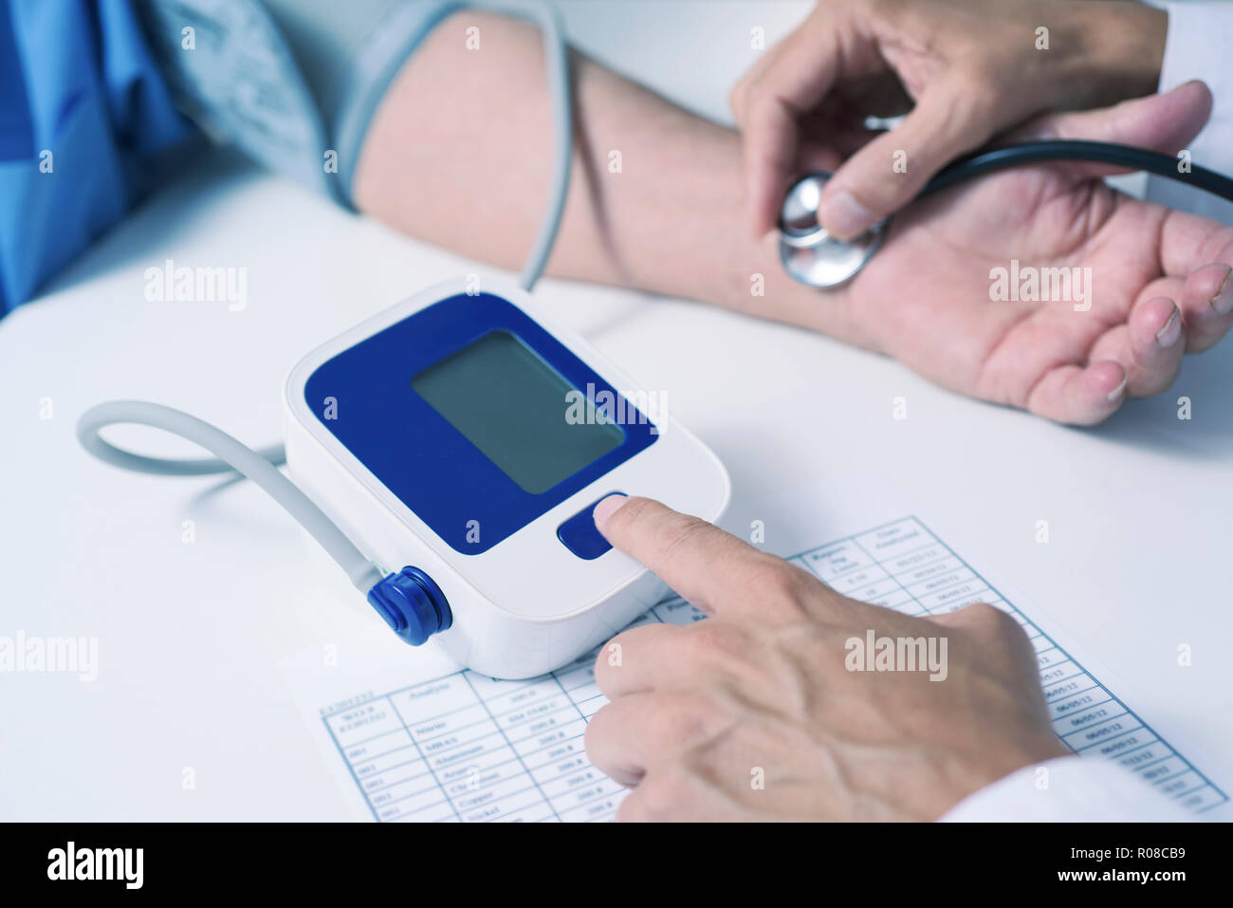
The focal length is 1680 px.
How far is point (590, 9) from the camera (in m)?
0.810
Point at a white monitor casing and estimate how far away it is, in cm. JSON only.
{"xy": [528, 564], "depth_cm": 48.8}
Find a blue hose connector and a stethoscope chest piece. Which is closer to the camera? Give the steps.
Blue hose connector: at (411, 604), depth ~ 47.7 cm
Stethoscope chest piece: at (817, 242), depth ~ 63.0 cm
Compare the depths: 47.7 < 63.0
Closer: blue hose connector
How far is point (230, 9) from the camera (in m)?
0.661
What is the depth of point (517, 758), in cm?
47.6
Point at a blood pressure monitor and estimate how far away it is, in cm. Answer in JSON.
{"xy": [488, 472], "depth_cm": 50.9}
